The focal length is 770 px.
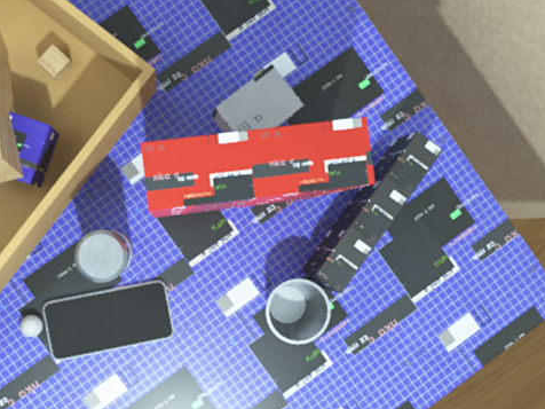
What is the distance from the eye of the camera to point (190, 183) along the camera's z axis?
2.047ft

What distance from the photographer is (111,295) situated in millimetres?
882

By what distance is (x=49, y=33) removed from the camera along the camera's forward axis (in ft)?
2.912

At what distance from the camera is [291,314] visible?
3.000 feet

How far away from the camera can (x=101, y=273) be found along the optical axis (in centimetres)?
75.8

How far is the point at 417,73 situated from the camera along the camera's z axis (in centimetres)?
147.4

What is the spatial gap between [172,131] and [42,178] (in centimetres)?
16.1

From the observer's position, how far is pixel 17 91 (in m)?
0.880

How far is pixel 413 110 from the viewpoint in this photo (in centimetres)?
94.8

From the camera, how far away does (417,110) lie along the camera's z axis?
0.949 m

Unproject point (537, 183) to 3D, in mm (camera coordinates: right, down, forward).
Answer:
(448, -34, 1334)

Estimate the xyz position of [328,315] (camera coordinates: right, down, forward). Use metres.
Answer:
(0.061, 0.122, 0.843)

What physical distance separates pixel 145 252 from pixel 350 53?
344 millimetres

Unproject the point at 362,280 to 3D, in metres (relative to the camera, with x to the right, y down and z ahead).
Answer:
(0.108, 0.091, 0.932)
